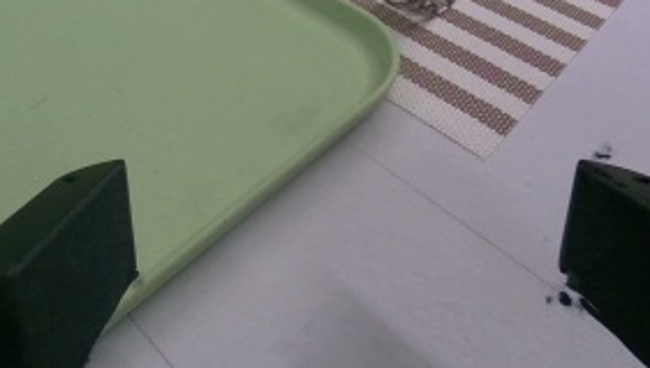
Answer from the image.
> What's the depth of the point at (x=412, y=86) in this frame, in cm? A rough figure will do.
21
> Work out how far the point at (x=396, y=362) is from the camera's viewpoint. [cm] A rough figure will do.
15
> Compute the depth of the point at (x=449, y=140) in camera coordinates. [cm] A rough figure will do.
20
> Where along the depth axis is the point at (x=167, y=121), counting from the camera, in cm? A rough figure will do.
19
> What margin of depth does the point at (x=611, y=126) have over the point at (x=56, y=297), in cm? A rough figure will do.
14
